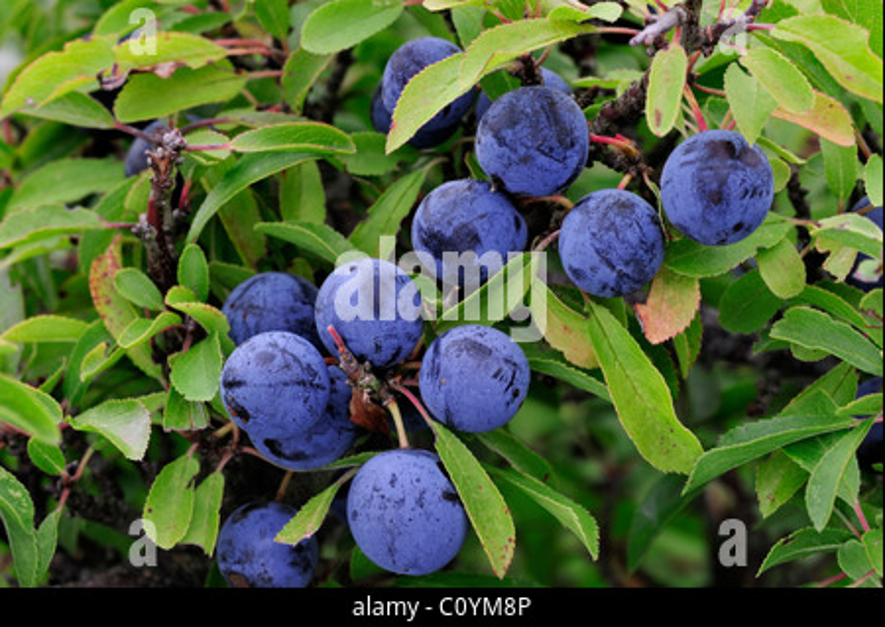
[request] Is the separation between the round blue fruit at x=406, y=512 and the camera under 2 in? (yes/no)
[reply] No
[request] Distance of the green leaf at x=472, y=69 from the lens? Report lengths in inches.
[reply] Approximately 5.6 in
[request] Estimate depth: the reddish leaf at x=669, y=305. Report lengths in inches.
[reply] Approximately 6.0 in
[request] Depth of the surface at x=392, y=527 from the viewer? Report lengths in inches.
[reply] Approximately 5.6 in
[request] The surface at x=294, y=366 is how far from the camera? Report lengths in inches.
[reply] Approximately 5.7 in
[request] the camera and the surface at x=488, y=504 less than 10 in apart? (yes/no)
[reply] Yes
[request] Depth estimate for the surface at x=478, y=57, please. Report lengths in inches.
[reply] Approximately 5.6 in
